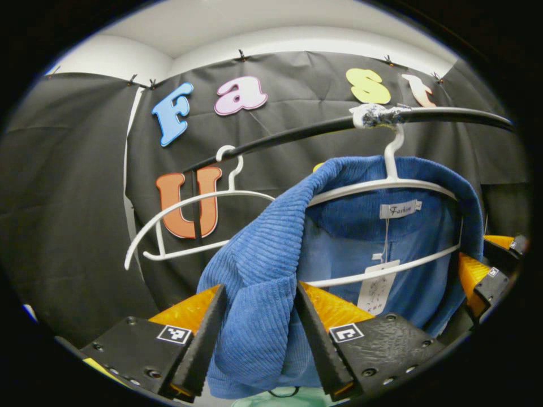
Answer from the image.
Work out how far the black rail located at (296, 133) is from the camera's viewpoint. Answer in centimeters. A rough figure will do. Close to 19 cm.
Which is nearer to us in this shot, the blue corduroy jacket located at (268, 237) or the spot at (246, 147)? Should be the blue corduroy jacket located at (268, 237).
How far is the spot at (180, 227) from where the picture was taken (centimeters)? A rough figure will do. Estimated at 63 cm.
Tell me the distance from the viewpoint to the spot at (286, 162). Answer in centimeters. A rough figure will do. Estimated at 56 cm.
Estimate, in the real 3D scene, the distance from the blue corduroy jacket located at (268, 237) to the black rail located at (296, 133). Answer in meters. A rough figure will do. Somewhere around 0.15 m.
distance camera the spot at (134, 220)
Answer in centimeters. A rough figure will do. Somewhere near 67 cm.
